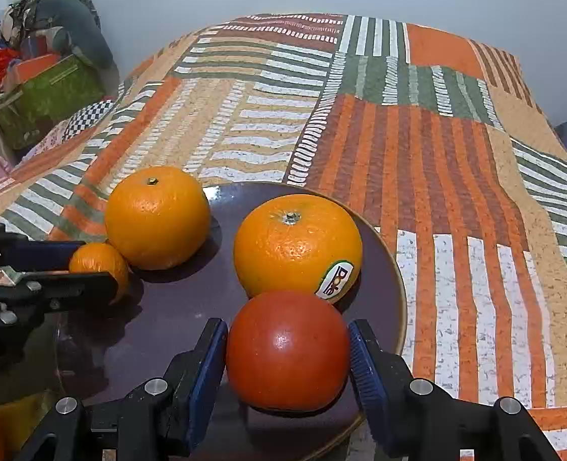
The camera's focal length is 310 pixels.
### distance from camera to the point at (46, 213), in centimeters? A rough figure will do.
25 centimeters

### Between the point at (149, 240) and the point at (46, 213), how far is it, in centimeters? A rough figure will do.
20 centimeters

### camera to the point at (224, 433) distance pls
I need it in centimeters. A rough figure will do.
11 centimeters

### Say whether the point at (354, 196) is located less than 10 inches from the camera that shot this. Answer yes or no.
yes

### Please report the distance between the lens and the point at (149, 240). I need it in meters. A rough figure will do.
0.16 meters

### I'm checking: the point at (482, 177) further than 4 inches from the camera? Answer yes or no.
yes

